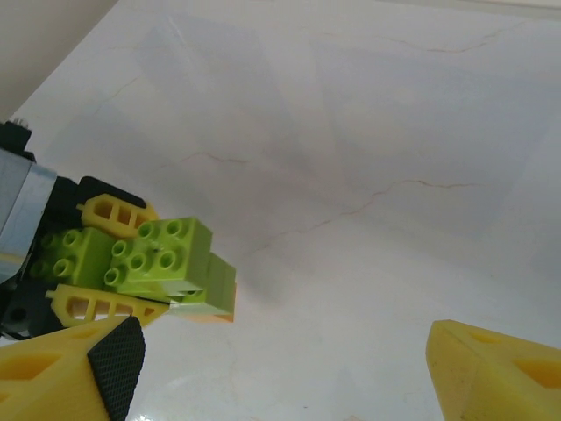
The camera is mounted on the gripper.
1. does the spot at pixel (251, 348) sit further than 0.2m away from the lens
yes
2. Looking at this photo, is the spot at pixel (470, 313) farther from the camera than the spot at pixel (354, 262)?
no
3. Is the spot at pixel (148, 155) nearer the camera than the spot at pixel (226, 208), or is it the reverse?
the spot at pixel (226, 208)
